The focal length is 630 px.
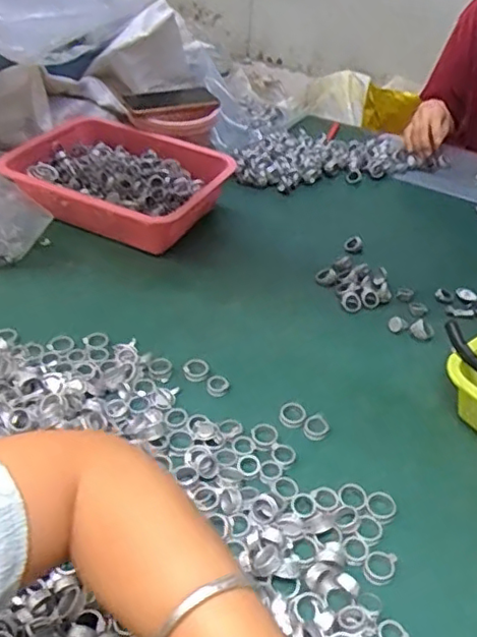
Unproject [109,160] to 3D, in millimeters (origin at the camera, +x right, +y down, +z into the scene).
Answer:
(-202, -248, 980)

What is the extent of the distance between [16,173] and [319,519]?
672mm

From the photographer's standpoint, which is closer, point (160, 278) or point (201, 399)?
point (201, 399)

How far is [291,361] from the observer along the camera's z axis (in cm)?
72.4

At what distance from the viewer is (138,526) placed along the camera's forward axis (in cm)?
32.4

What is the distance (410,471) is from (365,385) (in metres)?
0.118

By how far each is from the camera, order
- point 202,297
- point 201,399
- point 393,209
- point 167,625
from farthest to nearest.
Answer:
point 393,209
point 202,297
point 201,399
point 167,625

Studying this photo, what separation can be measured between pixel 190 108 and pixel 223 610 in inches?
34.56

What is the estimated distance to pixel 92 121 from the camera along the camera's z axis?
3.435ft

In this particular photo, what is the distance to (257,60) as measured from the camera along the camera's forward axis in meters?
2.100

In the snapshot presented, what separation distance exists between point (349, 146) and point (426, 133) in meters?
0.136

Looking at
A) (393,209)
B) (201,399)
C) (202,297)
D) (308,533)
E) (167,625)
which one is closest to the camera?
(167,625)

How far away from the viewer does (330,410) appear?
675 millimetres

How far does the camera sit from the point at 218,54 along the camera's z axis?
2.024m

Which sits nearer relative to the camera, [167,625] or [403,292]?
[167,625]

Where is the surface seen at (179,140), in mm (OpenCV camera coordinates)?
(-97, -291, 1023)

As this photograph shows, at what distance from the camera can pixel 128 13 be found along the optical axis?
3.471 ft

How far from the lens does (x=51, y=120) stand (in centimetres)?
103.1

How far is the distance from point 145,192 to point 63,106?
0.250m

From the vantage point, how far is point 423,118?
3.536 feet

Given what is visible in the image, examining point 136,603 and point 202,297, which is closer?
point 136,603

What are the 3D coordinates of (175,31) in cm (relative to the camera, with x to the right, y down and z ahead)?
(-10.6, -48.5, 105.2)

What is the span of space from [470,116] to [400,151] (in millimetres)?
217
